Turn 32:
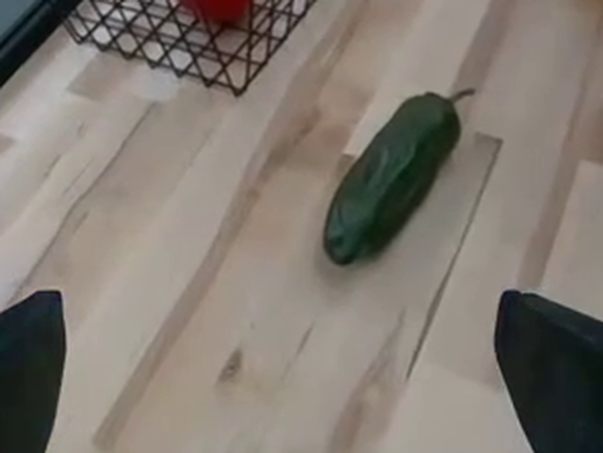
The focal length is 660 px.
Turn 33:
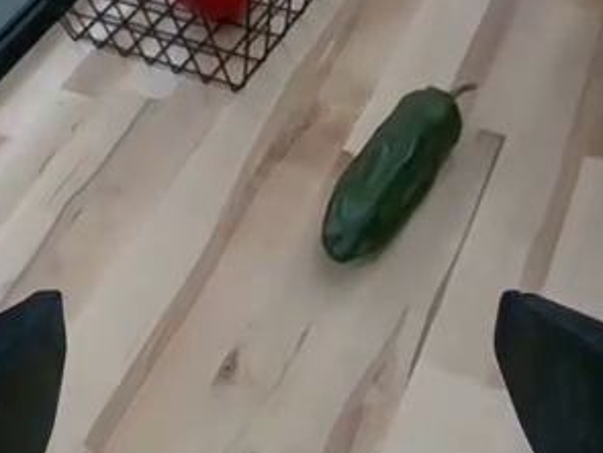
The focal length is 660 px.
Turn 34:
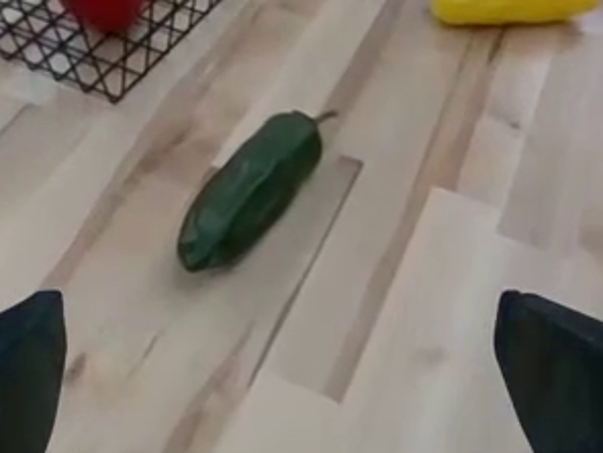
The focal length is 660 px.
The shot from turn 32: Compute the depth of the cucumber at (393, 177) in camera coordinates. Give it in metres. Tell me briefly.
Depth: 0.365 meters.

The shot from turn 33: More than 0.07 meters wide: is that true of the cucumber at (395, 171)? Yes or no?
no

